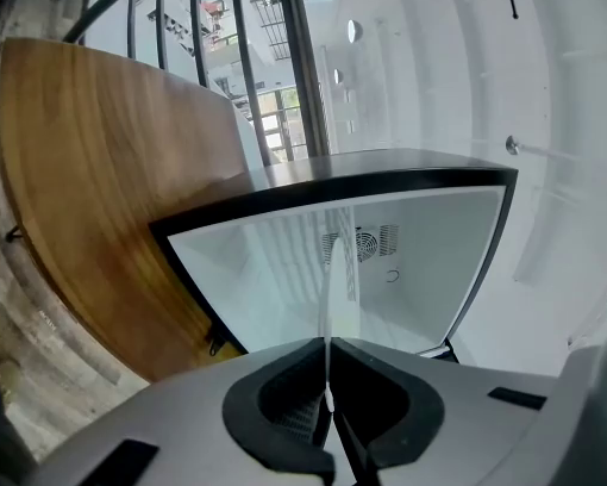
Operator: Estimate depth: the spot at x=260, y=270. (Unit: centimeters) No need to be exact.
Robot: 44 centimeters.
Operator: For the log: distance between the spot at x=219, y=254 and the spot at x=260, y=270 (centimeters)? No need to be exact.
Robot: 17 centimeters.
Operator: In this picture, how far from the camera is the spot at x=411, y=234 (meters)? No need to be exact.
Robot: 0.40 meters.
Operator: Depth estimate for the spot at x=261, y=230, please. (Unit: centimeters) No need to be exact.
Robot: 41 centimeters.
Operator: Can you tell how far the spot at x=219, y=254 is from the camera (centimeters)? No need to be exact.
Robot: 28 centimeters.
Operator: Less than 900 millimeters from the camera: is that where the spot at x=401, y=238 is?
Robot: Yes.
